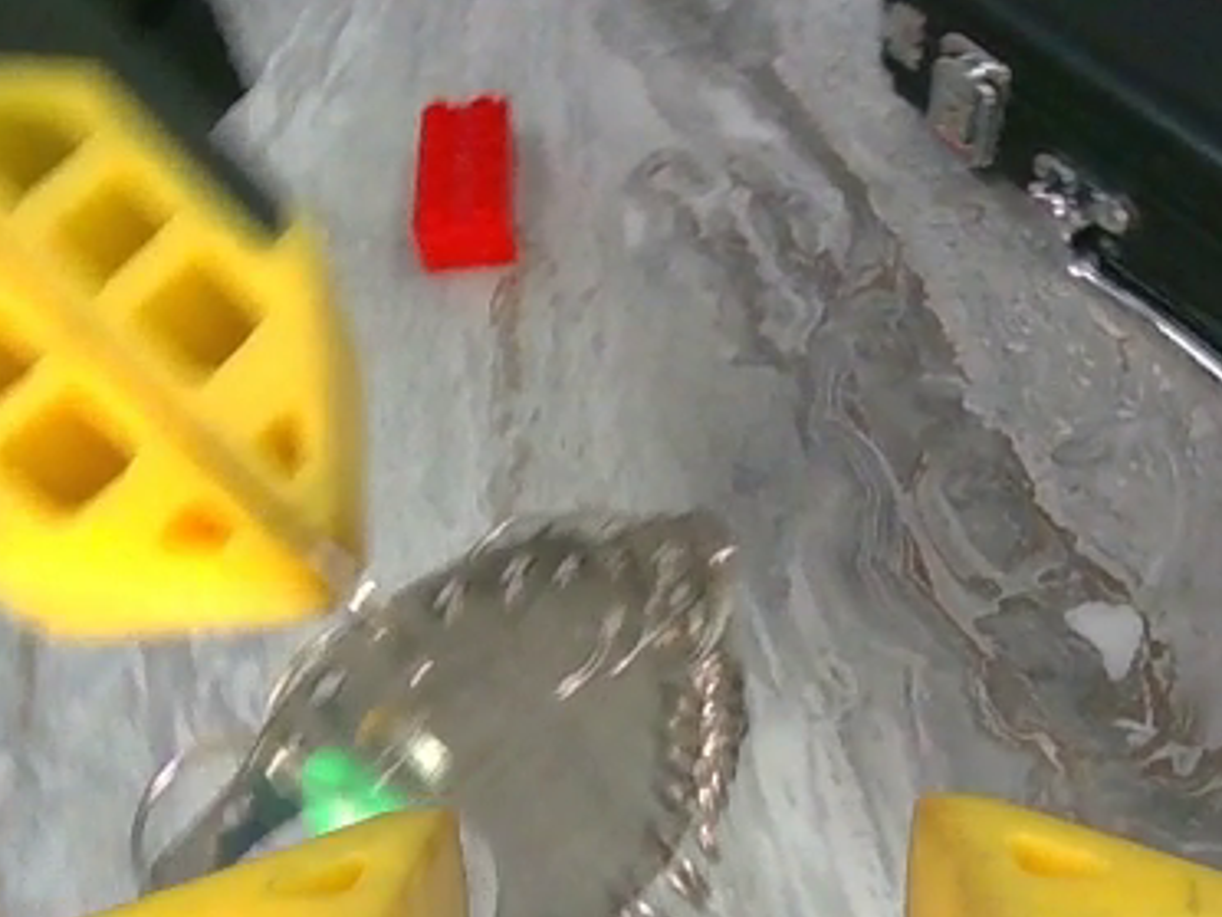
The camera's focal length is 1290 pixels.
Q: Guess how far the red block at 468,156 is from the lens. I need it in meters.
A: 0.433
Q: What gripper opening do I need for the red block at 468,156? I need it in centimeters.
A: 3.2
